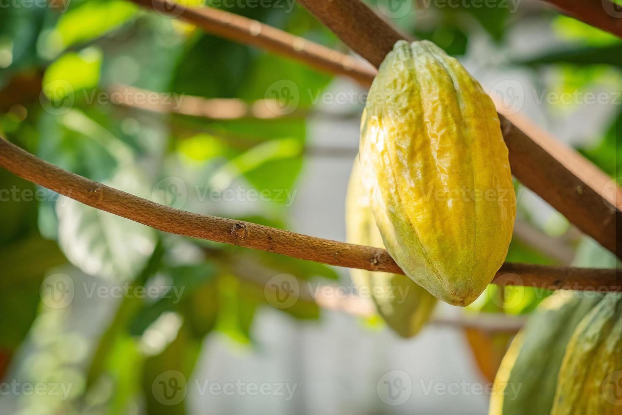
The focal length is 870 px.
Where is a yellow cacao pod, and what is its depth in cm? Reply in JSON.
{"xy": [436, 171], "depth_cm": 54.1}
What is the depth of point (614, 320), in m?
0.618
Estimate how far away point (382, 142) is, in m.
0.553
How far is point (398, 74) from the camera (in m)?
0.567
